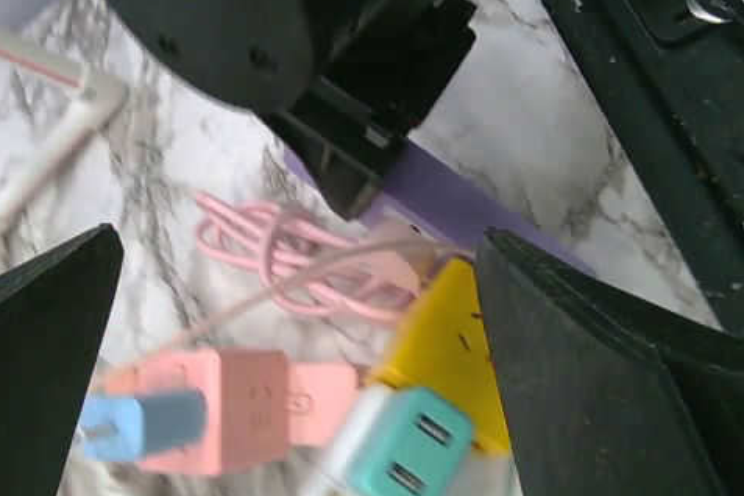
Measured sideways from the fingers, the position of the yellow cube socket is 5.2 cm to the right.
The side offset from the fingertips to the teal USB block at (409,459) works out to 3.5 cm to the right.
Judging by eye, the teal USB block at (409,459) is 21.0 cm from the camera.
The camera sees the yellow cube socket at a depth of 24.3 cm.
